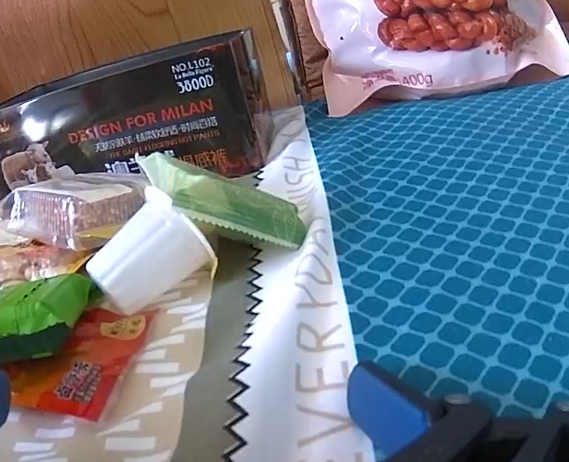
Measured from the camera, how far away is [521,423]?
0.273 feet

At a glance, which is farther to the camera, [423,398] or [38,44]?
[38,44]

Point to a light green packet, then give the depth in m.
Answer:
[232, 209], 0.205 m

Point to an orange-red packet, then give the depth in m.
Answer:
(94,367), 0.168 m

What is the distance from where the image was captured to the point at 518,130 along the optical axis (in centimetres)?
27.8

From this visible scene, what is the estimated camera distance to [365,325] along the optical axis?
0.175 meters

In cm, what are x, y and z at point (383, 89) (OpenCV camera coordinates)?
(7.6, -10.4, 36.9)

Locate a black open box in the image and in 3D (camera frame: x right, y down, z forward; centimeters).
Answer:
(121,116), at (-9.9, -7.2, 30.3)

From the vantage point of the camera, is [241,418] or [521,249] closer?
[241,418]

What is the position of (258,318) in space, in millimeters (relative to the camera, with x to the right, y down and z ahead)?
(-9, 32, 187)

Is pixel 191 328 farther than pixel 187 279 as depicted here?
No

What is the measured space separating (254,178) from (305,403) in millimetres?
186

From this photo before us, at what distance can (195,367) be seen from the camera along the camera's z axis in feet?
0.557

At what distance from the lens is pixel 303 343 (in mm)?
167

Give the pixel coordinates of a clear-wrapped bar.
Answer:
[66,212]

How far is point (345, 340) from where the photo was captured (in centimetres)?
16.9

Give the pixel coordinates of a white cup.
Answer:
[152,257]

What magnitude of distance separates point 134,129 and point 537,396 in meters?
0.266

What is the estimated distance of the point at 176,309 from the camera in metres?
0.201

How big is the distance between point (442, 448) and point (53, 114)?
1.010 ft

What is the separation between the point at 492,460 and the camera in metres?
0.080

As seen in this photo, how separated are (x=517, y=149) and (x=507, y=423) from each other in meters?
0.209
